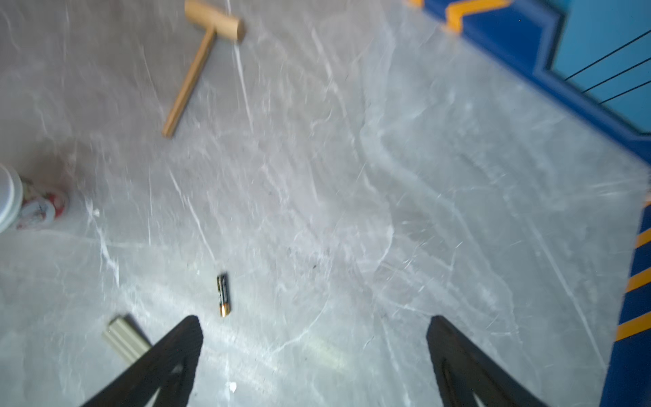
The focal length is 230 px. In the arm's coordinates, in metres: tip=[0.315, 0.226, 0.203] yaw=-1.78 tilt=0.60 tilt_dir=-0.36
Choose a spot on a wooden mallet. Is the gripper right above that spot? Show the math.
Wooden mallet: pixel (222, 24)
Where the gripper would land: (298, 260)
Gap right in the image: about -0.103 m
Gap up in the image: about 0.293 m
Image right, in the arm's axes = (cos(yaw), sin(yaw)) = (cos(-1.78), sin(-1.78)) = (-0.208, -0.978)
Image up, in the arm's axes = (-sin(yaw), cos(yaw)) = (0.978, -0.208)
Move = gap right * image right + gap up * image up = -0.103 * (-0.208, -0.978) + 0.293 * (0.978, -0.208) = (0.308, 0.040) m
Goal = tip + move = (0.315, 0.226) + (0.308, 0.040) = (0.623, 0.266) m
Length of the move = sqrt(0.308^2 + 0.040^2) = 0.311 m
Lined up (within 0.02 m)? 0.311 >= 0.02, so no
